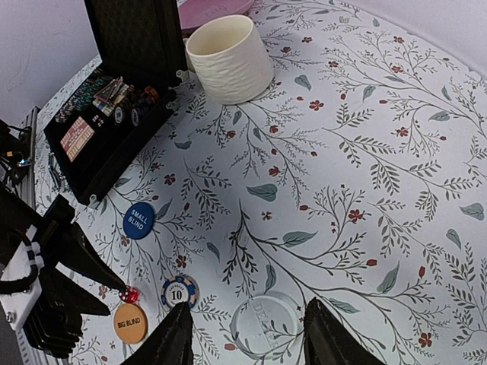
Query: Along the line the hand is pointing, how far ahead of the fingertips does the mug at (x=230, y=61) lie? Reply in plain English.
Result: Approx. 0.240 m.
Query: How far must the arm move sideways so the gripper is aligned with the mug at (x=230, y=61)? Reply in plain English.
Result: Close to 0.015 m left.
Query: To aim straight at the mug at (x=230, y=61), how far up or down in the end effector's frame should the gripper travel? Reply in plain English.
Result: Shift 0.094 m up to line up.
